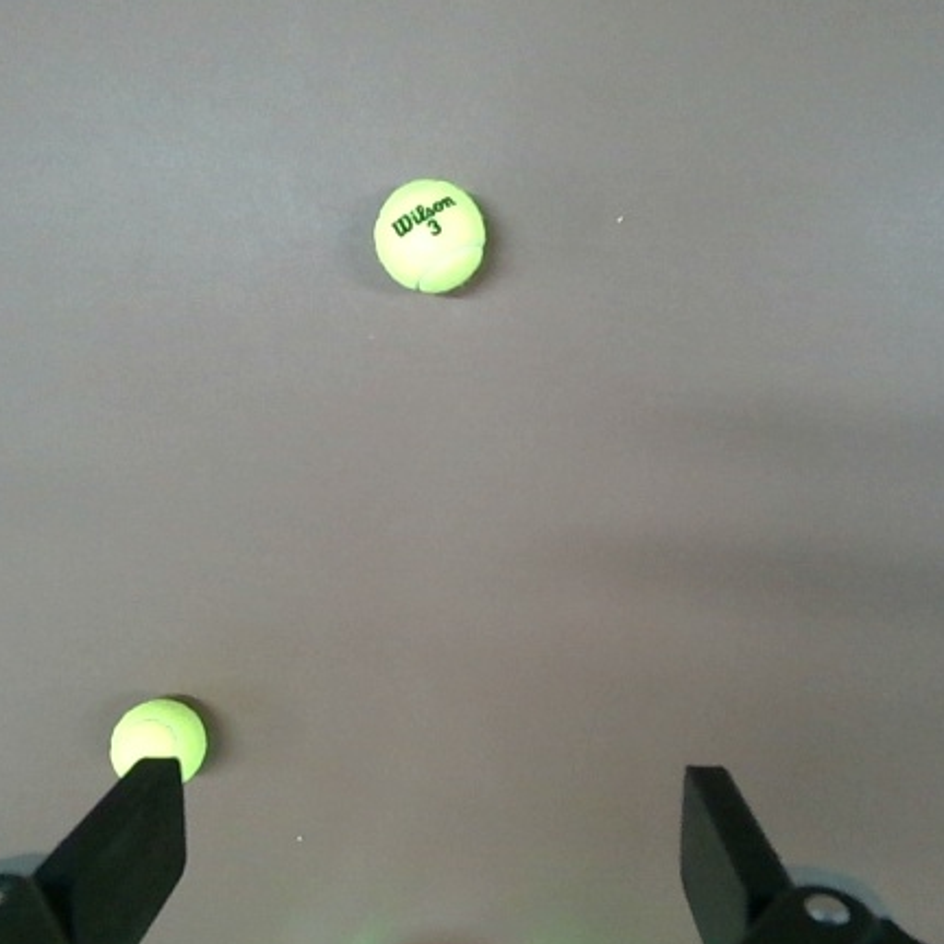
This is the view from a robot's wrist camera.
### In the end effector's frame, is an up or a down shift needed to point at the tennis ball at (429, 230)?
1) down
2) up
2)

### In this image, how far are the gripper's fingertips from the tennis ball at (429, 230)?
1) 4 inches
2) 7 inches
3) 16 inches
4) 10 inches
3)

